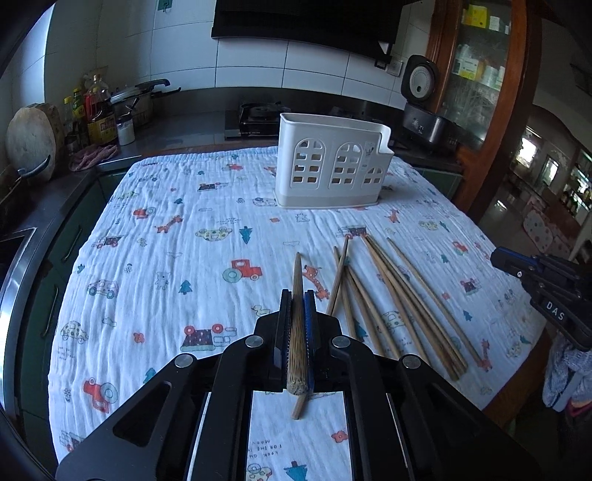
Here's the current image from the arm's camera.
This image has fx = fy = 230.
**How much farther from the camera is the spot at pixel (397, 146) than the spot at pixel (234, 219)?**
51.4 centimetres

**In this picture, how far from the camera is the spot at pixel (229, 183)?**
40.7 centimetres

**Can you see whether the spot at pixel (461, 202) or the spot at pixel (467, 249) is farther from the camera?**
the spot at pixel (461, 202)

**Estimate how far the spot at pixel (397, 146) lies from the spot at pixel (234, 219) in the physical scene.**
81.2 centimetres

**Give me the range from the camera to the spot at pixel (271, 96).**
95.1 centimetres

